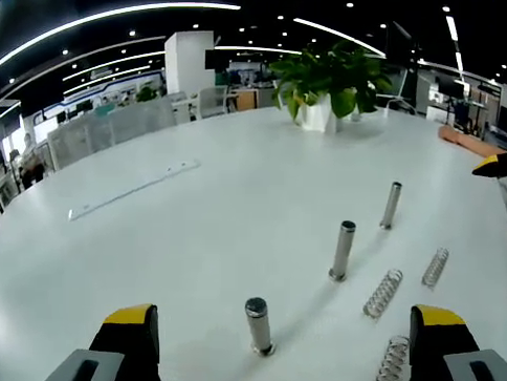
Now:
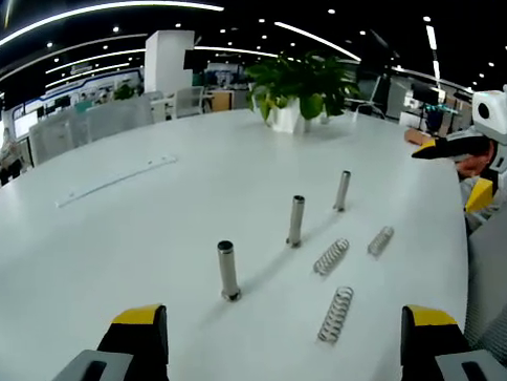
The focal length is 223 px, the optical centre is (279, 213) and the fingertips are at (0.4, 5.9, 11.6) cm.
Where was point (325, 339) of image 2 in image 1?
out of view
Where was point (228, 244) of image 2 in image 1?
[259, 299]
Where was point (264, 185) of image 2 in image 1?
[297, 195]
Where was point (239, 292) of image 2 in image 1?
[273, 345]
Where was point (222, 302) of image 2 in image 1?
[253, 356]
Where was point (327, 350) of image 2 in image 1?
out of view
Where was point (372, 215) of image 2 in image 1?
[422, 233]
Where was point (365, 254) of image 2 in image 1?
[419, 286]
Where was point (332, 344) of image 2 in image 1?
out of view
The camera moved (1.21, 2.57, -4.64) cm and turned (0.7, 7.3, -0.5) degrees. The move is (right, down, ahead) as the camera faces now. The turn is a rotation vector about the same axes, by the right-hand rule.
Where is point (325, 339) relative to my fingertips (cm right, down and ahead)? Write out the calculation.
Match in image 1: out of view, so can't triangulate
Depth by eye ≈ 14.9 cm
Right of the camera ≈ 3.5 cm
Down from the camera ≈ 9.7 cm
Offset = (right, down, depth) - fingertips = (3.5, 9.7, 14.9) - (0.4, 5.9, 11.6) = (3.1, 3.8, 3.3) cm
If I closed now, would that point be between the fingertips? no
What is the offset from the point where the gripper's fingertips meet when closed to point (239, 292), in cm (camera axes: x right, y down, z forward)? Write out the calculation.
Match in image 1: (273, 345)
Lens distortion: too large to triangulate
Depth by eye ≈ 18.1 cm
Right of the camera ≈ -3.5 cm
Down from the camera ≈ 6.8 cm
Offset = (right, down, depth) - fingertips = (-3.5, 6.8, 18.1) - (0.4, 5.9, 11.6) = (-3.9, 0.9, 6.5) cm
If I closed now, would that point be between the fingertips? no
